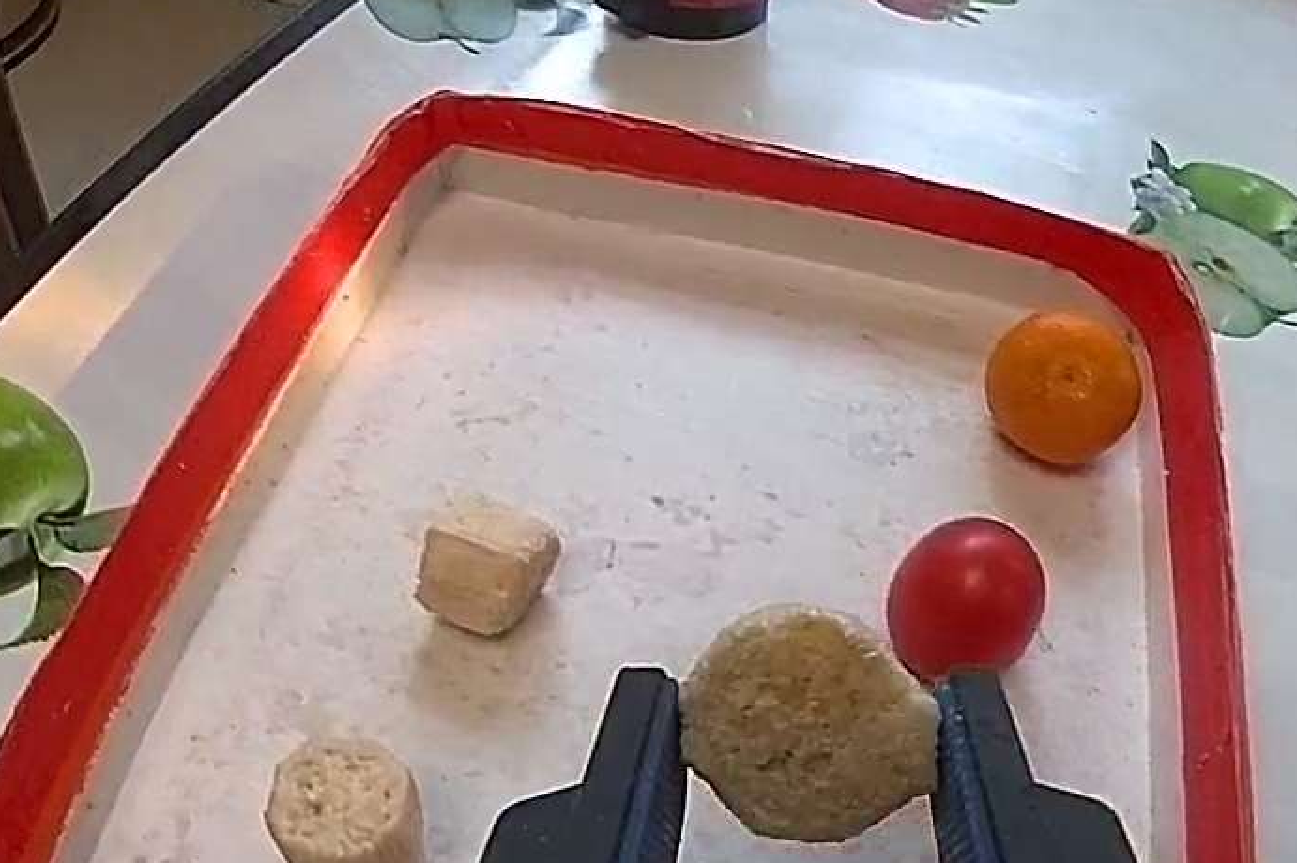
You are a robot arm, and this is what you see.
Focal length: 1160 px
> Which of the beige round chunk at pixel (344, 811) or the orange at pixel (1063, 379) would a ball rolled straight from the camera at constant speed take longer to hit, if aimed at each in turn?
the orange
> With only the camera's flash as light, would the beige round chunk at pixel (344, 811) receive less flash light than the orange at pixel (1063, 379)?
no
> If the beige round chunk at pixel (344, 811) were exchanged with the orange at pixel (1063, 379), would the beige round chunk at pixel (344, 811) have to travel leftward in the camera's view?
no
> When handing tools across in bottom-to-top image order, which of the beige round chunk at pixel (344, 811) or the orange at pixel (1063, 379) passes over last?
the orange
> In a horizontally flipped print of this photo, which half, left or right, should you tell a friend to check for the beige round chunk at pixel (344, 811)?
right
